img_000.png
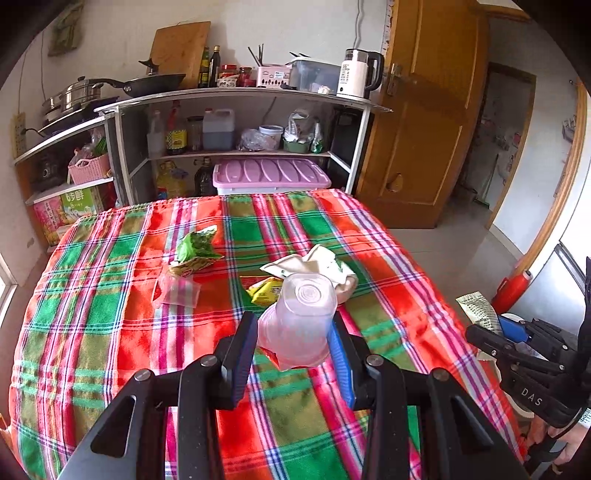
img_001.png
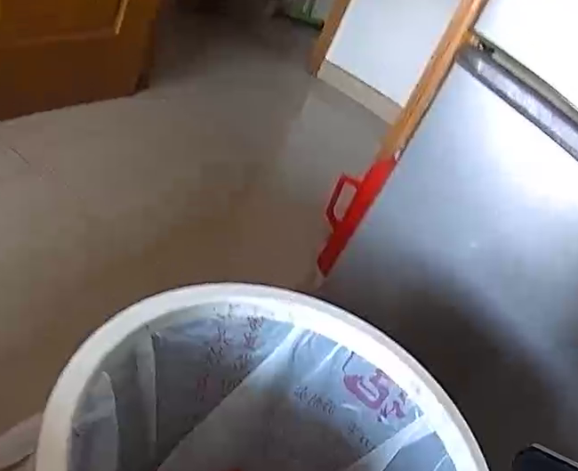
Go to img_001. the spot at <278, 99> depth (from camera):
202.6 cm
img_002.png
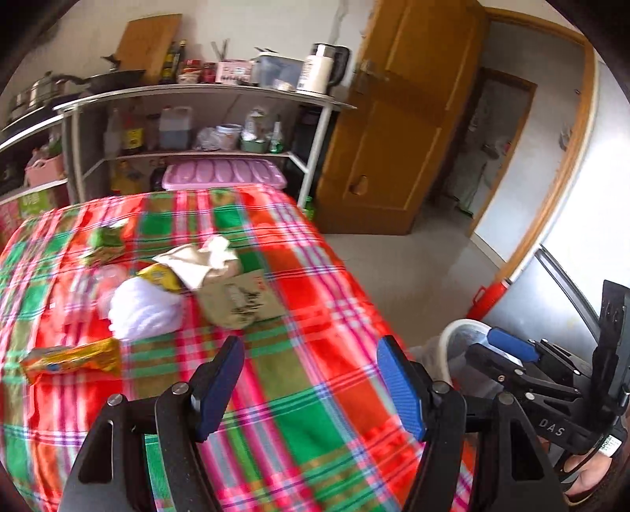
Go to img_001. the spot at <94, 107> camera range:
141.7 cm
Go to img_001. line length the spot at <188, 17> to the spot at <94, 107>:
131.2 cm
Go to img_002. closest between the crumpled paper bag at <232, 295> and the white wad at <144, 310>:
the white wad
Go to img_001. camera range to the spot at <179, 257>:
107.4 cm
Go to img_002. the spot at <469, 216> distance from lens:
297.6 cm
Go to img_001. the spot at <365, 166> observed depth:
186.9 cm
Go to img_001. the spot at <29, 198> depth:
102.2 cm
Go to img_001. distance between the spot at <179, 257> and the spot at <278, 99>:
112.0 cm
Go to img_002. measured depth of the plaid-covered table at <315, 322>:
24.2 cm
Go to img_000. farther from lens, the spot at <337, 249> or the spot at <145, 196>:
the spot at <145, 196>
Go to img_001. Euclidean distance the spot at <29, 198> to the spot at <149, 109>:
60.8 cm
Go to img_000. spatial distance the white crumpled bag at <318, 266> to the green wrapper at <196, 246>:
14.1 cm
